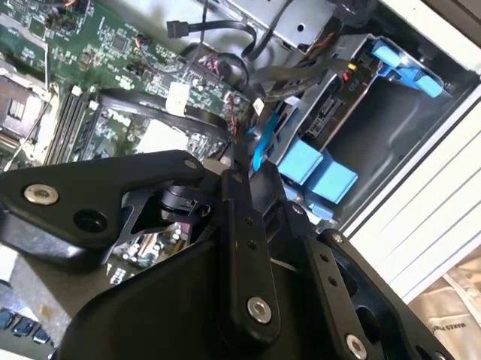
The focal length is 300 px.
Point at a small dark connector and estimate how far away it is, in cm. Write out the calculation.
Pixel: (177, 29)
Opposite edges: (167, 29), (188, 29)
Apparent size = 188 - 167 = 21 px
Actual size ~ 1.8 cm
Distance = focal length * actual size / apparent size = 300 * 1.8 / 21 = 25.7 cm
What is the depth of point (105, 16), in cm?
28.7
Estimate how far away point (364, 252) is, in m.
0.422
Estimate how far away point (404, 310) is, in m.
0.087
